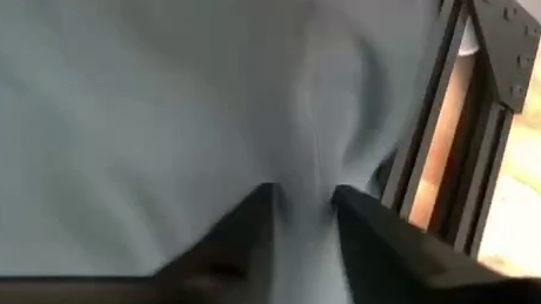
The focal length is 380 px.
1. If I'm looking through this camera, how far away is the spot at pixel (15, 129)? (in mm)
That's 121 mm.
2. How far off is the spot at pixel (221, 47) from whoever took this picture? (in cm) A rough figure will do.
15 cm.
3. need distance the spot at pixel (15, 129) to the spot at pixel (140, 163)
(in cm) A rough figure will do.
4 cm
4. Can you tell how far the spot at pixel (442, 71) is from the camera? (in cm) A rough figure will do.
Somewhere near 20 cm.
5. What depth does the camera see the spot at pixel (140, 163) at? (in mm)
The depth is 137 mm.
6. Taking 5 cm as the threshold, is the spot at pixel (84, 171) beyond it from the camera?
Yep
